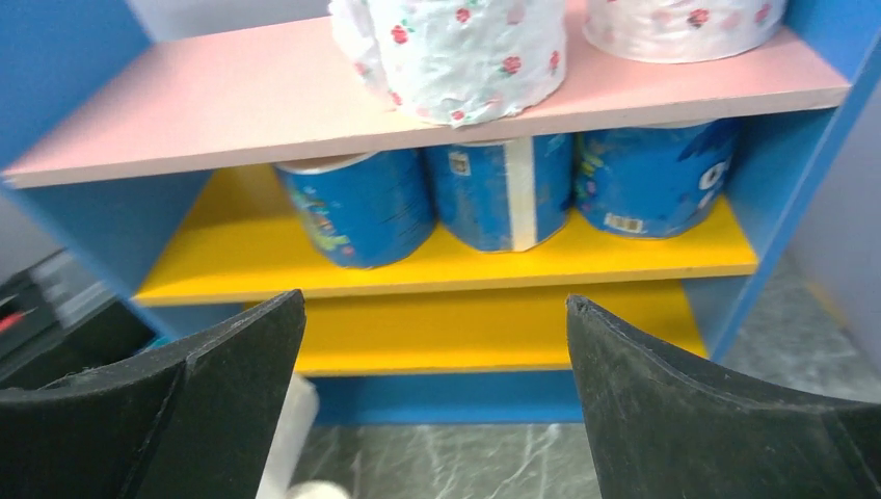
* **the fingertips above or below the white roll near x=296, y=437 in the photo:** above
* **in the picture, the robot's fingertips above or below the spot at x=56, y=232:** below
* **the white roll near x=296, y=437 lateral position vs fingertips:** left 14.3 cm
